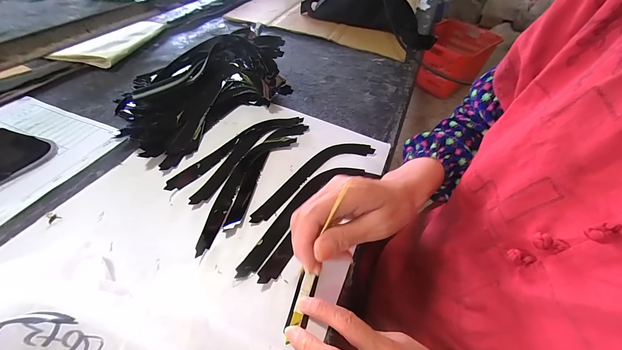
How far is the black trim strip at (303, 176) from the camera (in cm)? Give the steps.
Opposite edges: (249, 222), (370, 145)
Real size ≈ 19.3 cm
Size in pixels = √((370 − 249)² + (222 − 145)²) = 143 px
Focal length ≈ 270 px
Distance from the camera = focal length × real size ÷ size in pixels = 270 × 19.3 ÷ 143 = 36.4 cm
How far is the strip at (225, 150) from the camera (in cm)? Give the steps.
Opposite edges: (164, 189), (297, 116)
Real size ≈ 21.6 cm
Size in pixels = √((297 − 164)² + (189 − 116)²) = 152 px
Distance from the camera = focal length × real size ÷ size in pixels = 270 × 21.6 ÷ 152 = 38.4 cm
